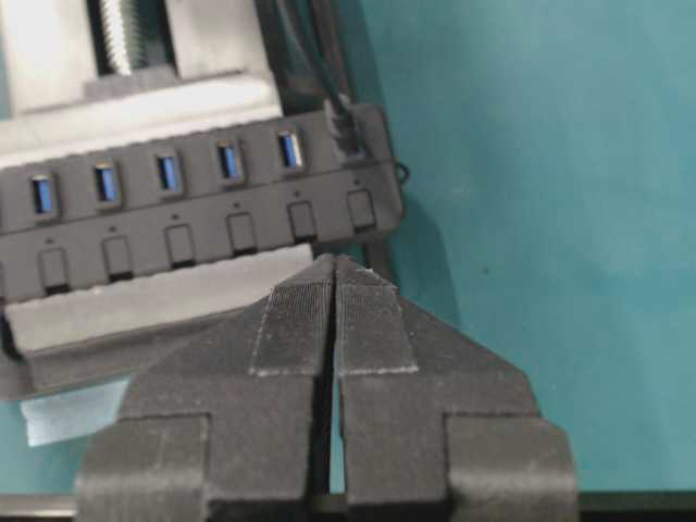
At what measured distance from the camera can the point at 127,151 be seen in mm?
242

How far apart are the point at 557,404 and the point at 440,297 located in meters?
0.065

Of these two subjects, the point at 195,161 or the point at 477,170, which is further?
the point at 477,170

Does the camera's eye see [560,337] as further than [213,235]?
Yes

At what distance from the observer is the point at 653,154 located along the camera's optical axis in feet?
1.009

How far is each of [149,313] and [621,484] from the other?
19.9cm

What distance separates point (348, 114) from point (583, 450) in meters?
0.172

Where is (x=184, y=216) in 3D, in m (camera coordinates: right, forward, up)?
(-0.054, 0.240, 0.017)

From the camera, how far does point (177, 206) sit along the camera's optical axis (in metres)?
0.240

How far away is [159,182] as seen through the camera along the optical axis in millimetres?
238

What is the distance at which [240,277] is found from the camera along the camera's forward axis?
0.238 metres

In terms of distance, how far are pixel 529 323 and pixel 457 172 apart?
0.071m

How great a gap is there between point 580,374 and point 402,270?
0.085 m

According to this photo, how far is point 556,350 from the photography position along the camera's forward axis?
29.4cm

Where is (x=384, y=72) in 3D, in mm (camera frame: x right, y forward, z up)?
(18, 308, 85)

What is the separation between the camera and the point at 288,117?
0.248 m

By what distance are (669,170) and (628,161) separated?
18 millimetres

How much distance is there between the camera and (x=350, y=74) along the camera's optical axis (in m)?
0.303

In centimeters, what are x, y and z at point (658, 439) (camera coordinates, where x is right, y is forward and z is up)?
(13.0, 29.1, -7.1)

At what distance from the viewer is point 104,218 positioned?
0.238 meters

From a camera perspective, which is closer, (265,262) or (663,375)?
(265,262)
